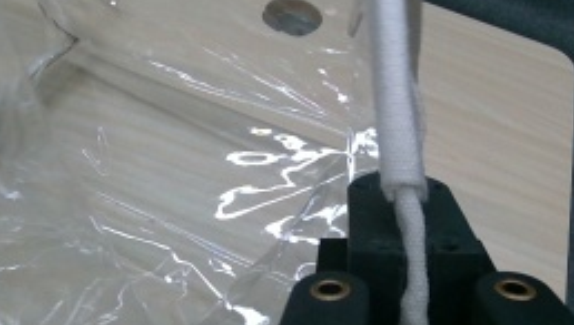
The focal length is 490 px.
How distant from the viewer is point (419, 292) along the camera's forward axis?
2.95 inches

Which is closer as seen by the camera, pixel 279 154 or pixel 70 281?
pixel 70 281

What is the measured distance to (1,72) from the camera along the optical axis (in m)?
0.362

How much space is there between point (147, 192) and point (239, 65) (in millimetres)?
125

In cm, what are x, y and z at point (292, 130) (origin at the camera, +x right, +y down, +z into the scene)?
(0.5, -2.3, 34.4)

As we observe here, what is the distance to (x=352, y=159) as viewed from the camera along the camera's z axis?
13.06 inches

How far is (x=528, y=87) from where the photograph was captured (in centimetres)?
39.0

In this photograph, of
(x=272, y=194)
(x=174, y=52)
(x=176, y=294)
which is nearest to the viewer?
(x=176, y=294)

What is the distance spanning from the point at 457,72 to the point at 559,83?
0.095 m

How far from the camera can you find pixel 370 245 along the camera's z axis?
7.8 centimetres

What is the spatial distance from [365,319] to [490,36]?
1.401 ft

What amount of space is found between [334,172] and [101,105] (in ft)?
0.545

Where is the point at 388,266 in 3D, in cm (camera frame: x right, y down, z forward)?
(1.6, 1.7, 7.6)

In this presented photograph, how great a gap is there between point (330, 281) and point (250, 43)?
1.133 ft

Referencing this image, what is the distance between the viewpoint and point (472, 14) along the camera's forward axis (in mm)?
1489

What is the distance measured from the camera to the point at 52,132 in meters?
0.336

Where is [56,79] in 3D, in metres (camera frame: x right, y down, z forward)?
(-0.159, -0.058, 0.363)

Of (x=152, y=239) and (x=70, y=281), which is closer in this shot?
(x=70, y=281)

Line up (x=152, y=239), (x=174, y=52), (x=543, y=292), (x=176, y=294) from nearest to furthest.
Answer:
1. (x=543, y=292)
2. (x=176, y=294)
3. (x=152, y=239)
4. (x=174, y=52)

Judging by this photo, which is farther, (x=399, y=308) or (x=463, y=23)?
(x=463, y=23)

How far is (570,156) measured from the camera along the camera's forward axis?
347 millimetres

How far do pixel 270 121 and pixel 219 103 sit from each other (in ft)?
0.129

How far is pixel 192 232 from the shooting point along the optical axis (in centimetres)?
29.5
